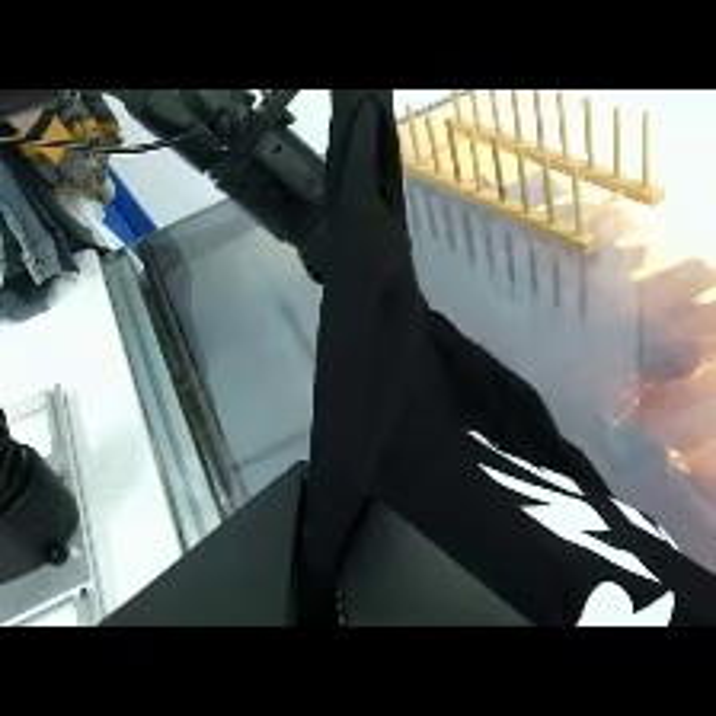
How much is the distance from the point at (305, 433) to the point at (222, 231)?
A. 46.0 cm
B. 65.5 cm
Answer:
A
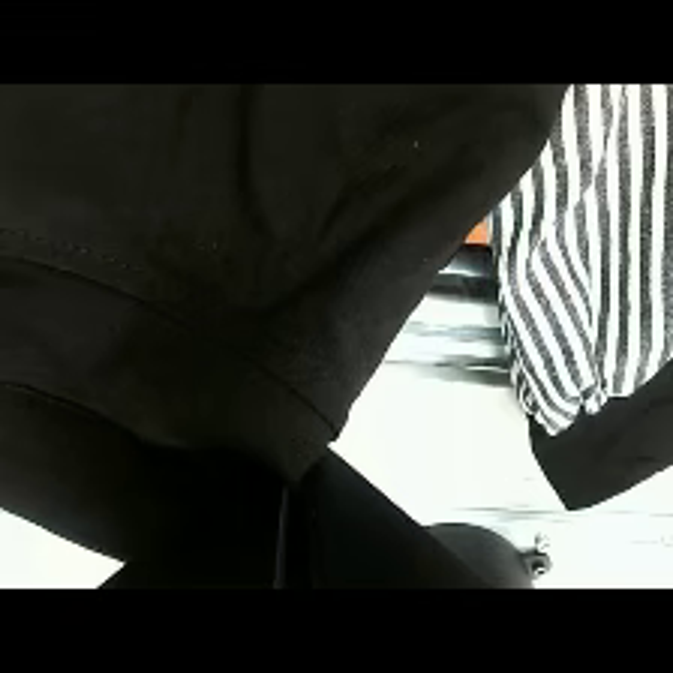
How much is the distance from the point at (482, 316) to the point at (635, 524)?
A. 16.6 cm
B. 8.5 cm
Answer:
A
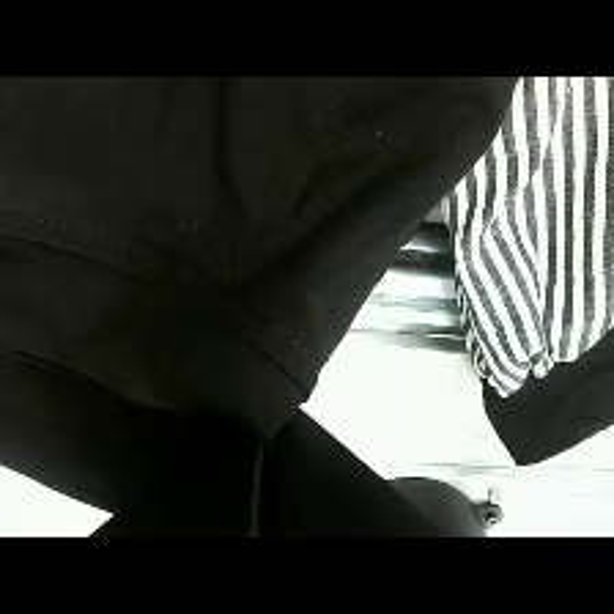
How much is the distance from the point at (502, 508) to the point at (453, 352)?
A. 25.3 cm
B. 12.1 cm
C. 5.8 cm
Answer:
B
